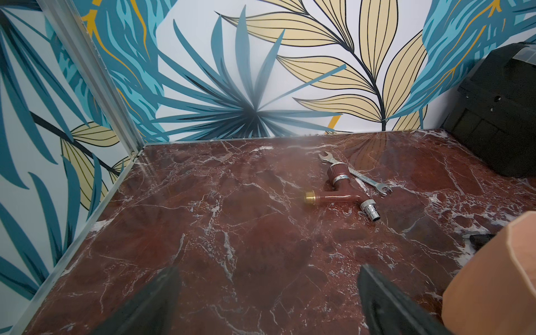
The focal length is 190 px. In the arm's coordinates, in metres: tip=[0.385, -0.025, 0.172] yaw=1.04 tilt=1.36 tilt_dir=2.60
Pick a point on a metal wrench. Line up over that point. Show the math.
Metal wrench: at (328, 158)
Where the gripper would land: below the image
Error right in the image ≈ 0.135 m
Error up in the image ≈ 0.280 m
Image right, in the arm's axes = (cos(yaw), sin(yaw)) = (cos(1.04), sin(1.04)) = (0.506, 0.862)
Image up, in the arm's axes = (-sin(yaw), cos(yaw)) = (-0.862, 0.506)
Move = error right * image right + error up * image up = 0.135 * (0.506, 0.862) + 0.280 * (-0.862, 0.506) = (-0.173, 0.258) m
New position = tip + move = (0.385, -0.025) + (-0.173, 0.258) = (0.212, 0.233) m
Length of the move = sqrt((-0.173)^2 + 0.258^2) = 0.311 m
Lined up before the move (within 0.02 m)? 0.311 >= 0.02, so no
